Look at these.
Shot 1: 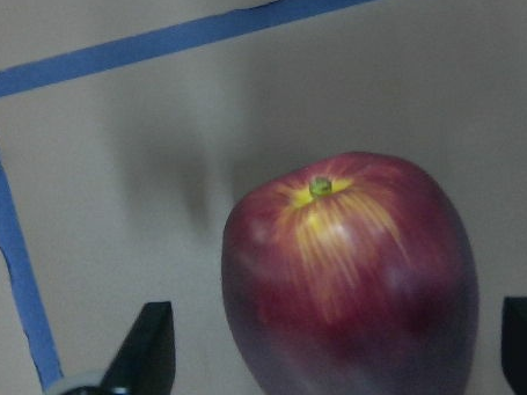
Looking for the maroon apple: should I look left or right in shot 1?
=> right
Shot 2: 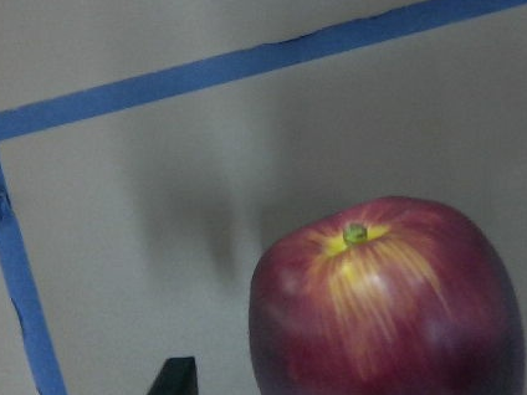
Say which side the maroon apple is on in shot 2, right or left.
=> right
